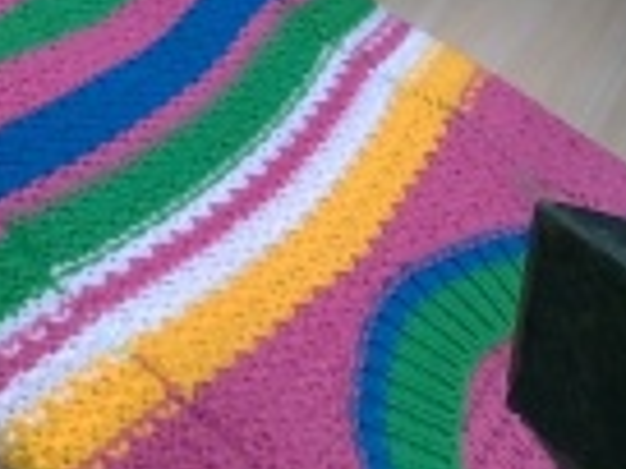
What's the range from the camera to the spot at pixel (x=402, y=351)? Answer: 8.0 in from the camera.
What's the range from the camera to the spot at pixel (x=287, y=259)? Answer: 8.1 in from the camera.
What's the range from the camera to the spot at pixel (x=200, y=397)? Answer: 6.9 in from the camera.
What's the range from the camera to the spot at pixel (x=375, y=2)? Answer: 10.6 in from the camera.
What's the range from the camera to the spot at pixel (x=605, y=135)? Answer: 11.1 in from the camera.
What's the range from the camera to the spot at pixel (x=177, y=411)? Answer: 6.8 in from the camera.
